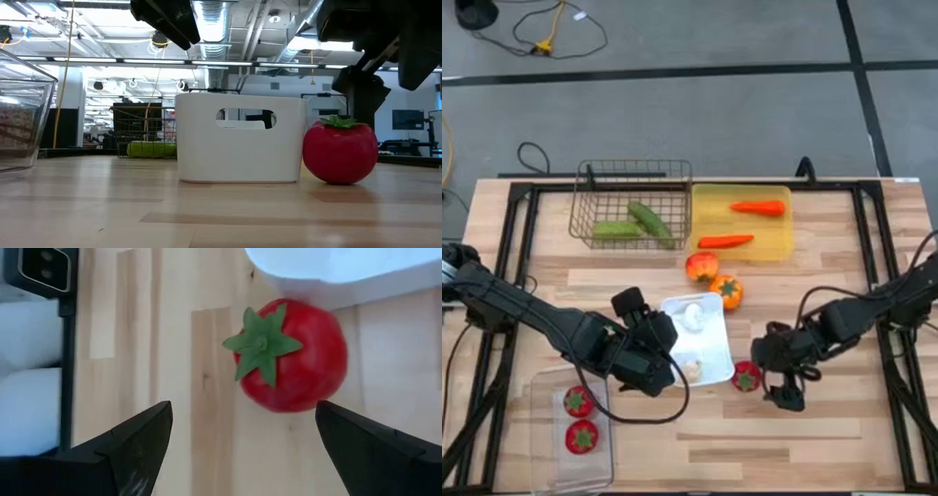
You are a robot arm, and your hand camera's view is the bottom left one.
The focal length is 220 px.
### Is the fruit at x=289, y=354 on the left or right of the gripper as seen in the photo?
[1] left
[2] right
2

